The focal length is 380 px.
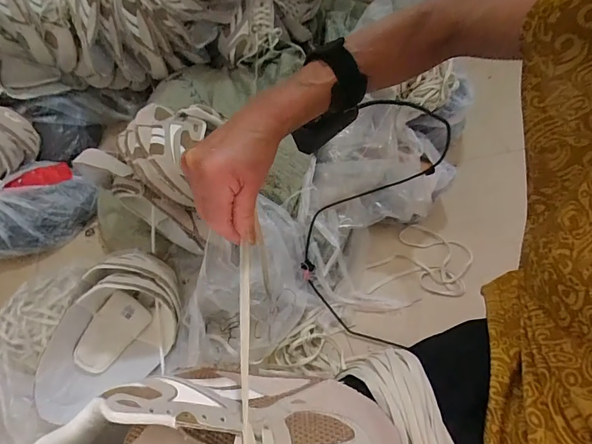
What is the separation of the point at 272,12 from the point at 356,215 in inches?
24.49

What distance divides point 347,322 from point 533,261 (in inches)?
18.26

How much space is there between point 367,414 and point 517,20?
0.333 m

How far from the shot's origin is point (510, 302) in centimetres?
35.8

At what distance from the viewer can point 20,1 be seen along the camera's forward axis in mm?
842

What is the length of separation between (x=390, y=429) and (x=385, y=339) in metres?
0.432

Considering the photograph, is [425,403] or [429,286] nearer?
[425,403]

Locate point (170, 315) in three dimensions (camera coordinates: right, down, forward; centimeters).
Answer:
(-22.8, 17.0, 67.8)

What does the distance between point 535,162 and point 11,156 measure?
94.9 centimetres

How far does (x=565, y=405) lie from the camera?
274 mm

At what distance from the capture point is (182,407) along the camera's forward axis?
0.276 meters

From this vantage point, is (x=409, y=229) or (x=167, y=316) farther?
(x=409, y=229)

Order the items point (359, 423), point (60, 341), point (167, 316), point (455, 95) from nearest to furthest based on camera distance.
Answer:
point (359, 423)
point (60, 341)
point (167, 316)
point (455, 95)

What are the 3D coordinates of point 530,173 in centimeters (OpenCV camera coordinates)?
(19.3, -4.0, 32.1)

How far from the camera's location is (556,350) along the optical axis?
291mm

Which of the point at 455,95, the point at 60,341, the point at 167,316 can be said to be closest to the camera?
the point at 60,341

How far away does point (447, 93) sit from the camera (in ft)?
2.858

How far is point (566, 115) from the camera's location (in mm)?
284

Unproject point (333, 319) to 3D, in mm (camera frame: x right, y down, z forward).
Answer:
(72, 187, 732)

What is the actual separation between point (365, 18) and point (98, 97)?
726mm

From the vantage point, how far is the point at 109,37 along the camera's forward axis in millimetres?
869

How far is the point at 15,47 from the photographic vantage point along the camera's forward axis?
2.852ft
